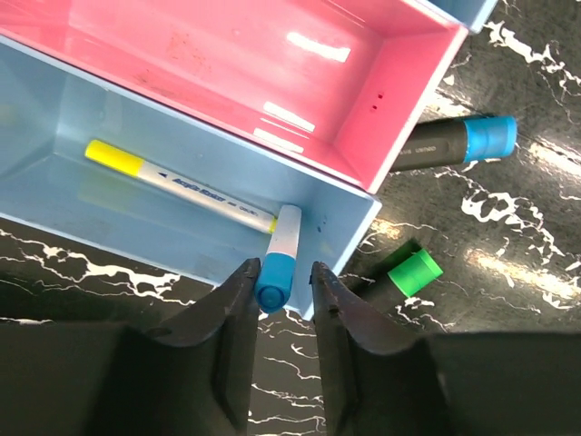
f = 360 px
As seen in the photo, from the gripper the blue cap at (491, 135) is off to the right.
Relative to the gripper's fingertips, the closer of the light blue bin at (57, 106) and the pink bin at (320, 81) is the pink bin.
